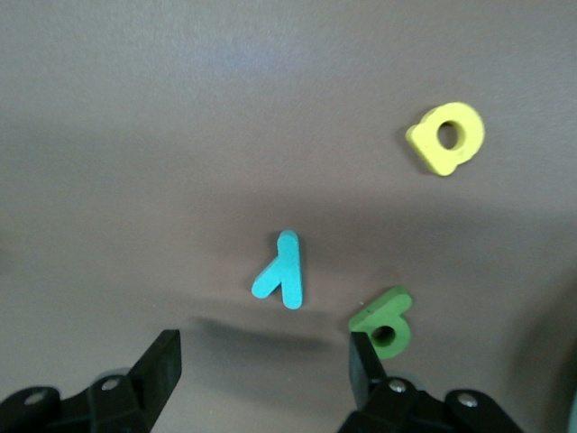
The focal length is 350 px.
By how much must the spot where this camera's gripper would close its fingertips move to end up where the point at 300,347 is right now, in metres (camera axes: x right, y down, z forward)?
(0.016, 0.004, 0.007)

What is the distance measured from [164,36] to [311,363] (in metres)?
0.162

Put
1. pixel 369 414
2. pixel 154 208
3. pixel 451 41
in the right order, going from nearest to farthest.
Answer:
1. pixel 369 414
2. pixel 451 41
3. pixel 154 208

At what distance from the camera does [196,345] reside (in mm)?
174

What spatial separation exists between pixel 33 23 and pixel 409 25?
0.153m

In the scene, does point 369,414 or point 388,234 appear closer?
point 369,414

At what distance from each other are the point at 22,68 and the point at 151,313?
12.2 cm

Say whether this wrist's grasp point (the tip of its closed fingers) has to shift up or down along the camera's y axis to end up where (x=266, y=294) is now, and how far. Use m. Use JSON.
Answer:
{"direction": "up", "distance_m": 0.025}

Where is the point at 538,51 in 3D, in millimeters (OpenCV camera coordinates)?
(97, -65, 135)

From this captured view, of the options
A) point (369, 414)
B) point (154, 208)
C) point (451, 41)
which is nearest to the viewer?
point (369, 414)

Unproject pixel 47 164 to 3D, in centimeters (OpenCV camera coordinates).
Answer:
(-11.0, -2.4, 15.6)

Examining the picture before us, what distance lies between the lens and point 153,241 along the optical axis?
16.2 cm

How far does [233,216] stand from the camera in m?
0.157

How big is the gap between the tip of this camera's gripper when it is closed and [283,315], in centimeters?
1.5

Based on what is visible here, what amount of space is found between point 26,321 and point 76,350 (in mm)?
29

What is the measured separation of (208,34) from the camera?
0.140 metres

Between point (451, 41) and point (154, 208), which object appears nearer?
point (451, 41)

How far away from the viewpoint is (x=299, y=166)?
150mm

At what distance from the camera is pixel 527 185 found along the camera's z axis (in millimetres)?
147

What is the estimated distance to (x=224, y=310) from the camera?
0.168m

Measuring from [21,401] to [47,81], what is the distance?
0.124 m

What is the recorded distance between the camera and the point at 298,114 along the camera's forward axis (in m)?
0.145

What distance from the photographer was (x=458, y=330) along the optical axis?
0.164 m

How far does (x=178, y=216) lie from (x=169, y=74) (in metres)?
0.061

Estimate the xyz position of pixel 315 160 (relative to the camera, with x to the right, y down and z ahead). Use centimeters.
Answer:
(1.1, -2.5, 14.9)

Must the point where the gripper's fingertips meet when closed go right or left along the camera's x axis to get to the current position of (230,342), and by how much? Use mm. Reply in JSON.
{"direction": "left", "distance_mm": 19}

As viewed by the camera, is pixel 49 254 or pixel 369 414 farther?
pixel 49 254
